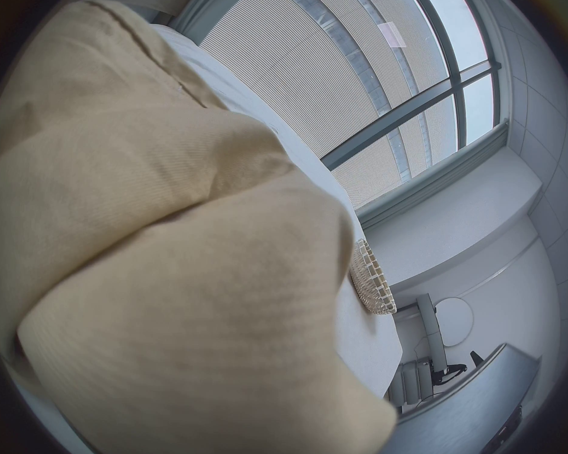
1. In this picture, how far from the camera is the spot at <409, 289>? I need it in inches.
66.1 in.
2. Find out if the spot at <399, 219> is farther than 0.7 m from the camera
Yes.
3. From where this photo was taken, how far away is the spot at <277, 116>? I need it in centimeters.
80.9 cm.
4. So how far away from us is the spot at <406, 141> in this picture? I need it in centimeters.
105.5 cm.
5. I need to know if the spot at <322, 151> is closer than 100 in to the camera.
Yes.
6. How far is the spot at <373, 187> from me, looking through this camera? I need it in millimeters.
1458 mm.
